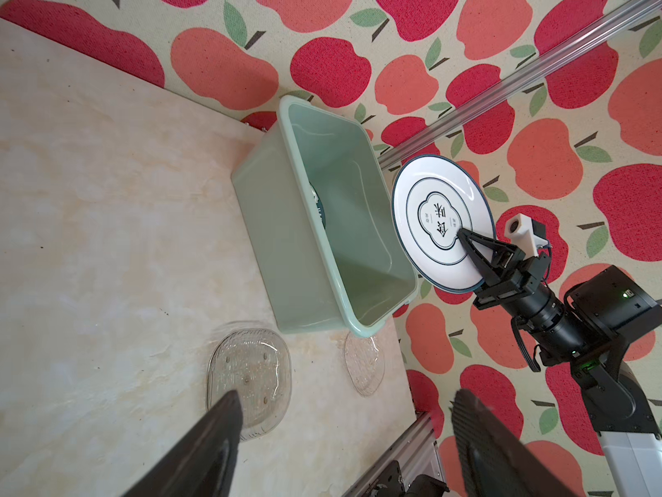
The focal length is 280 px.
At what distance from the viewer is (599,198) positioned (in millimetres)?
564

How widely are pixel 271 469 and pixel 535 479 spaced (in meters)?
0.488

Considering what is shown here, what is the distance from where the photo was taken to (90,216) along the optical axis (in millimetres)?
370

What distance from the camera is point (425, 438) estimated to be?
0.757 metres

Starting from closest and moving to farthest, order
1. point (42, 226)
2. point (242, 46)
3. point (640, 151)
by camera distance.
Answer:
1. point (42, 226)
2. point (242, 46)
3. point (640, 151)

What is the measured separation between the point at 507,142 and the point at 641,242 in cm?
34.3

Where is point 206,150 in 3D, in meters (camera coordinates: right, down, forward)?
(-0.224, -0.167, 0.519)

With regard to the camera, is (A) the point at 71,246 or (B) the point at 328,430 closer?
(A) the point at 71,246

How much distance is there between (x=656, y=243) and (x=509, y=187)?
0.289m

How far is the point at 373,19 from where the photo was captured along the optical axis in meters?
0.484

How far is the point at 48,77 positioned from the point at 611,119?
985 mm

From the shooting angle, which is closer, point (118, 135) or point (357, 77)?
point (118, 135)

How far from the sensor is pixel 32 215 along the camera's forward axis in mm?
333

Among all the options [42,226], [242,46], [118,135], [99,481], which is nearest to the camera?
[99,481]

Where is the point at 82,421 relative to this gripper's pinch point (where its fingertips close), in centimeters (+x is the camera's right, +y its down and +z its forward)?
(-26.6, 12.2, 22.0)

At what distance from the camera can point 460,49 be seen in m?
0.573

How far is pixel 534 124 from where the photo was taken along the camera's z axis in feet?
2.123

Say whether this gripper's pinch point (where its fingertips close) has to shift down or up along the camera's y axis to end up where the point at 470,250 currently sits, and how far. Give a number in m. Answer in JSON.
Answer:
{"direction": "up", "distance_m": 0.047}

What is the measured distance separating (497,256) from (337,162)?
15.42 inches

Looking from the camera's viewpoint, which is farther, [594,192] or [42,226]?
[594,192]

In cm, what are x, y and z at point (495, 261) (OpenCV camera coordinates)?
(22.4, 1.6, 36.2)

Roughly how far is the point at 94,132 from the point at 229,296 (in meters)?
0.279

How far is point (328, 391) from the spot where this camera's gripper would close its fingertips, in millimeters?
516

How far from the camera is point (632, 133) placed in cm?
53.2

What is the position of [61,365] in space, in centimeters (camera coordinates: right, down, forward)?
(-28.4, 11.6, 31.6)

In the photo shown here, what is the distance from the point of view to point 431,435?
78.1cm

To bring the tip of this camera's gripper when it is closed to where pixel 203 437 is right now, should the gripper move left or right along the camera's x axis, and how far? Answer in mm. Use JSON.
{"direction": "left", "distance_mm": 38}
